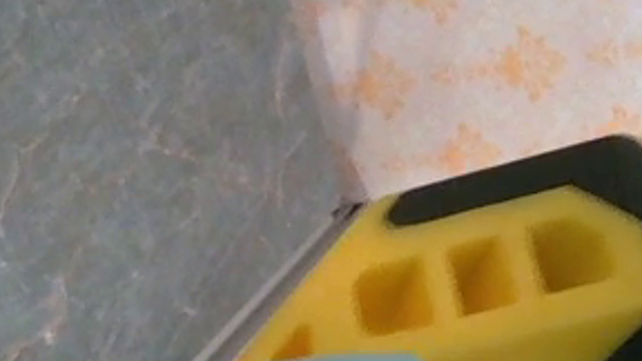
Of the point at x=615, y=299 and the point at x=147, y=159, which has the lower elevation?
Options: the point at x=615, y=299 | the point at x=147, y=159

the point at x=147, y=159

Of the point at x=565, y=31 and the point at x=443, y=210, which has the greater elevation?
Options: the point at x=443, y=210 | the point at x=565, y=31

the point at x=443, y=210

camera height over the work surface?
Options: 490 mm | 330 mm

330 mm

